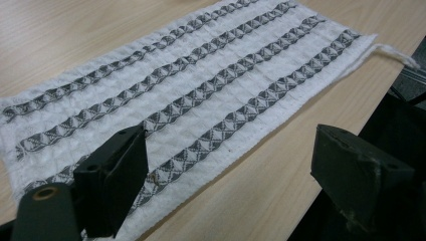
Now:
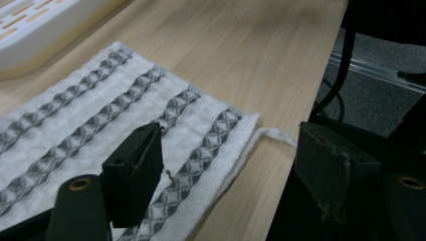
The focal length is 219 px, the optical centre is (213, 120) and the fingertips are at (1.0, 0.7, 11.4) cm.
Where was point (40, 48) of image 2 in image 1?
out of view
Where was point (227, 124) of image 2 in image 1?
[343, 44]
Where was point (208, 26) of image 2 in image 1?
out of view
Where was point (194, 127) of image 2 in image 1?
[313, 44]
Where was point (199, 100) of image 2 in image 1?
[322, 24]
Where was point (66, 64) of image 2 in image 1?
out of view
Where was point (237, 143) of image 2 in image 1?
[351, 56]
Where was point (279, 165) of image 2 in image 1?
[385, 74]
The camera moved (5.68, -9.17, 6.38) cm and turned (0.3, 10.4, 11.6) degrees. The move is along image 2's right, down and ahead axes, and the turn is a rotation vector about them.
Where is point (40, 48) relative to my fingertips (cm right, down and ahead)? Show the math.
In image 1: out of view, so can't triangulate
Estimated depth ≈ 16.6 cm
Right of the camera = (x − centre x) × depth / focal length = (40 − 213) × 16.6 / 219 = -13.1 cm
Down from the camera = (y − centre y) × depth / focal length = (48 − 120) × 16.6 / 219 = -5.5 cm
Offset = (right, down, depth) − fingertips = (-13.1, -5.5, 16.6) − (1.0, 0.7, 11.4) = (-14.1, -6.2, 5.2) cm
Between the fingers? no
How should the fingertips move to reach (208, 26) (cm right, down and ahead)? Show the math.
In image 1: out of view, so can't triangulate
Estimated depth ≈ 20.3 cm
Right of the camera = (x − centre x) × depth / focal length = (208 − 213) × 20.3 / 219 = -0.5 cm
Down from the camera = (y − centre y) × depth / focal length = (26 − 120) × 20.3 / 219 = -8.7 cm
Offset = (right, down, depth) − fingertips = (-0.5, -8.7, 20.3) − (1.0, 0.7, 11.4) = (-1.5, -9.4, 8.9) cm
Between the fingers? no
